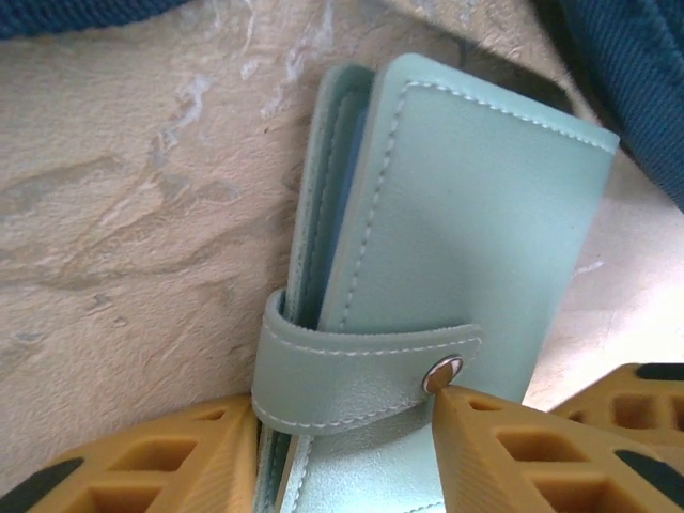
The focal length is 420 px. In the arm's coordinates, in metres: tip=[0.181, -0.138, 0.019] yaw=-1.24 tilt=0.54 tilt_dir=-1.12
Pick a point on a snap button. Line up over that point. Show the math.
Snap button: at (440, 374)
Where the gripper would land: (341, 405)
Gap right in the image ≈ 0.016 m
Gap up in the image ≈ 0.012 m
Image right, in the arm's axes = (cos(yaw), sin(yaw)) = (cos(-1.24), sin(-1.24)) = (0.325, -0.946)
Image up, in the arm's axes = (-sin(yaw), cos(yaw)) = (0.946, 0.325)
Move = gap right × image right + gap up × image up = 0.016 × (0.325, -0.946) + 0.012 × (0.946, 0.325) = (0.017, -0.011) m
New position = tip + move = (0.181, -0.138) + (0.017, -0.011) = (0.198, -0.149) m
Length of the move = √(0.017² + (-0.011)²) = 0.02025 m
Lined up before moving (within 0.02 m)? 0.02025 ≥ 0.02, so no
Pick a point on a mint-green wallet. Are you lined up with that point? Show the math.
Mint-green wallet: at (470, 224)
Where the gripper would land: (341, 405)
Gap right in the image ≈ 0.023 m
Gap up in the image ≈ 0.042 m
Image right, in the arm's axes = (cos(yaw), sin(yaw)) = (cos(-1.24), sin(-1.24)) = (0.325, -0.946)
Image up, in the arm's axes = (-sin(yaw), cos(yaw)) = (0.946, 0.325)
Move = gap right × image right + gap up × image up = 0.023 × (0.325, -0.946) + 0.042 × (0.946, 0.325) = (0.047, -0.008) m
New position = tip + move = (0.181, -0.138) + (0.047, -0.008) = (0.228, -0.146) m
Length of the move = √(0.047² + (-0.008)²) = 0.048 m
Lined up (within 0.02 m)? 0.048 ≥ 0.02, so no
